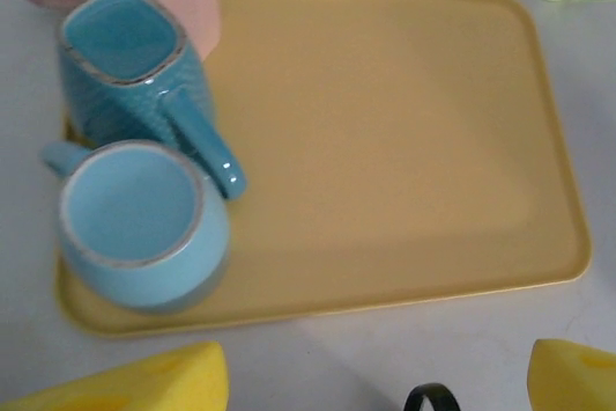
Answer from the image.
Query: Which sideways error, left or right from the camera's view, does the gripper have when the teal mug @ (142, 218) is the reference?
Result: right
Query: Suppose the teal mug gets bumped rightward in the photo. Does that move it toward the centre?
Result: yes
